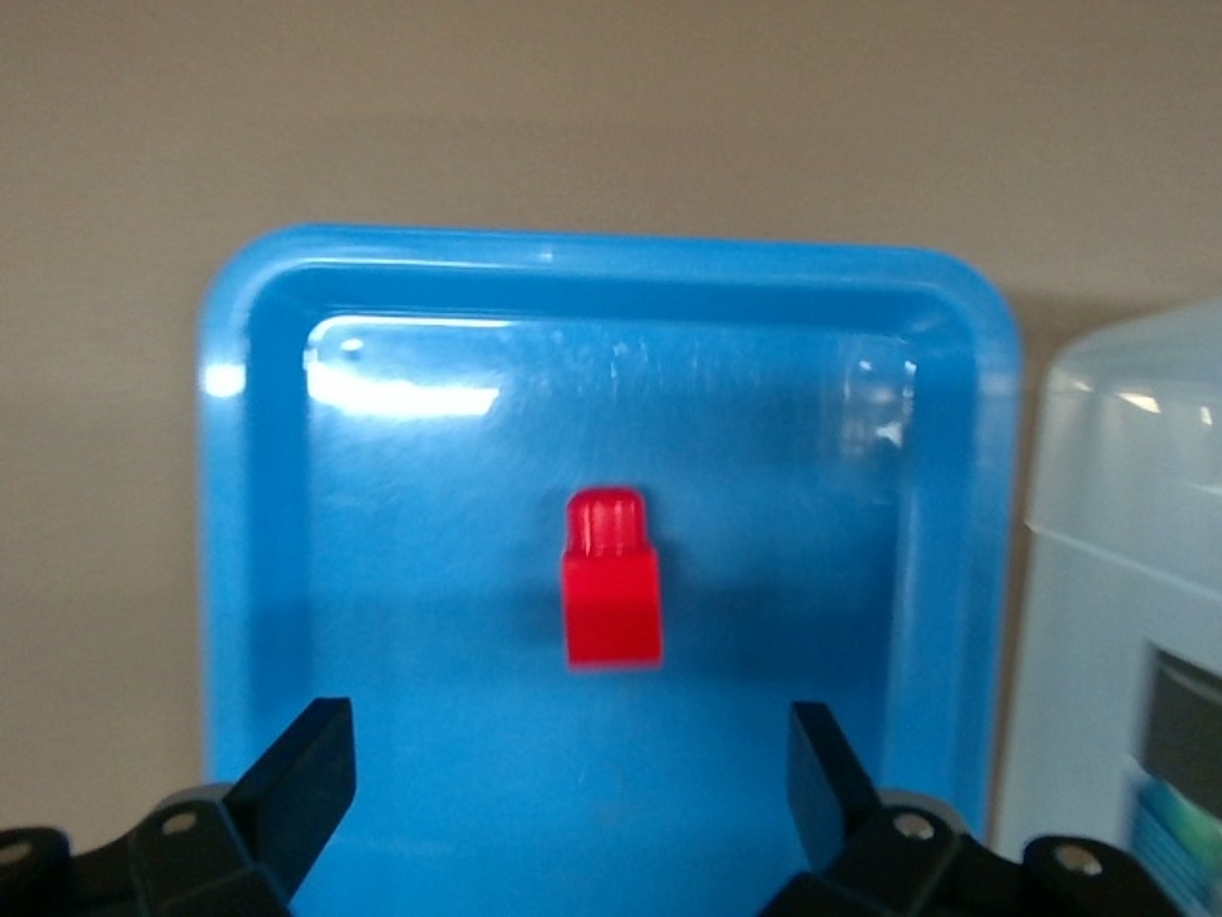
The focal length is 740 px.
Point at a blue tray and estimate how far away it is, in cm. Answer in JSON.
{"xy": [413, 390], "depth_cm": 25.7}
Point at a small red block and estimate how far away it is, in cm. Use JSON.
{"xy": [608, 568], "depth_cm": 23.3}
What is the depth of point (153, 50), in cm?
24.4
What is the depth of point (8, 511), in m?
0.253
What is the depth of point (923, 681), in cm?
26.8
